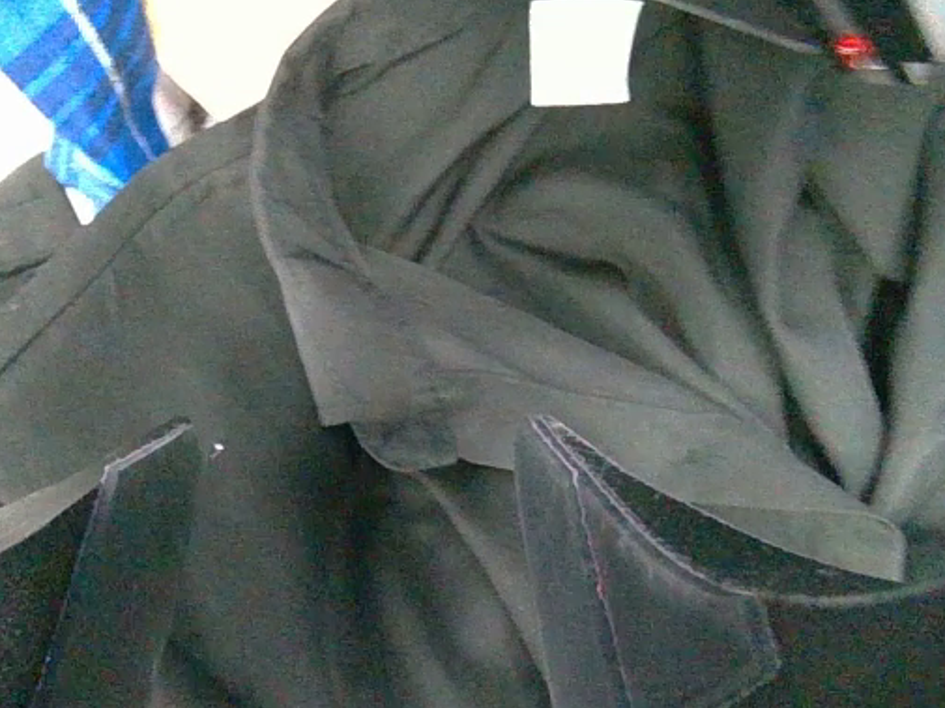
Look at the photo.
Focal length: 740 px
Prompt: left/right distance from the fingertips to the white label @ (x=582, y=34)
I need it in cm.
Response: 6.7 right

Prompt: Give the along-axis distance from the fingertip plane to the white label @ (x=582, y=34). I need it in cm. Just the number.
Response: 13.4

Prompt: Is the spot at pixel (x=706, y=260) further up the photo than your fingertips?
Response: yes

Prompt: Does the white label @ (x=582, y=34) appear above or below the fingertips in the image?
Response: above

